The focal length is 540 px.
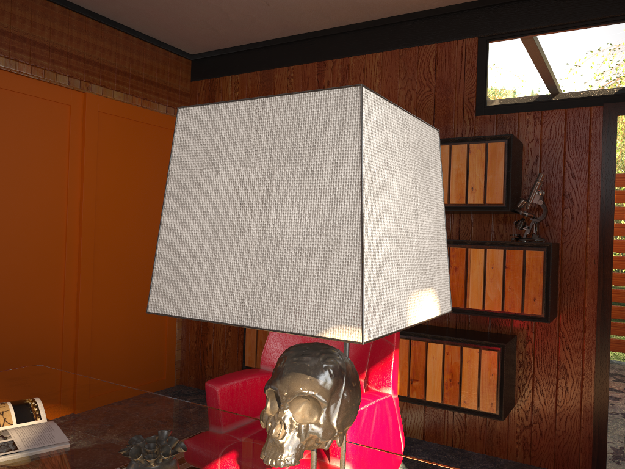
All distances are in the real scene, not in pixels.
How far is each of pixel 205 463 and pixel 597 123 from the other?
254 cm

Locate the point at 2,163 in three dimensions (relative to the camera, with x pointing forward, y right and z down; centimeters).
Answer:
(305, -175, -40)

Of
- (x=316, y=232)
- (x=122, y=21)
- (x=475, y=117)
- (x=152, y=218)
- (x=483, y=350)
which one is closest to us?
(x=316, y=232)

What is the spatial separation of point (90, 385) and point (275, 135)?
65.1 inches

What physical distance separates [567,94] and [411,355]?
163 cm

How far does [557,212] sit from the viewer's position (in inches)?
114

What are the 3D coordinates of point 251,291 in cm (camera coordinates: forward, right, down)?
(63, -7, 7)

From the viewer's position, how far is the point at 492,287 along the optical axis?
2.74m

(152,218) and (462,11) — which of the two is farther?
(152,218)

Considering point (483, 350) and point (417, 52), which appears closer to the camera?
point (483, 350)

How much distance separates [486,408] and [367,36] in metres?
2.33

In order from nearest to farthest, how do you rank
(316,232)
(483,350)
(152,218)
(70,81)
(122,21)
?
(316,232), (483,350), (70,81), (122,21), (152,218)

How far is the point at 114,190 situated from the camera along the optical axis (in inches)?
145

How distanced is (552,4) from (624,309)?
12.5 ft

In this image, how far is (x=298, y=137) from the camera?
2.03ft

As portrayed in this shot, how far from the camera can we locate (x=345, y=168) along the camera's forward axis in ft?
1.92

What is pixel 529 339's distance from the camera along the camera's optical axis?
2.94m

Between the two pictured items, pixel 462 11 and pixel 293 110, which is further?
pixel 462 11

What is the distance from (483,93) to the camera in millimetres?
3100

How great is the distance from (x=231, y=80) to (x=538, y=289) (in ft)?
8.59

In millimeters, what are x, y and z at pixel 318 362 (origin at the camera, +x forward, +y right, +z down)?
(743, 8, 176)

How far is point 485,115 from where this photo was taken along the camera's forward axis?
3093mm

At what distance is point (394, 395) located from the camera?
1997mm
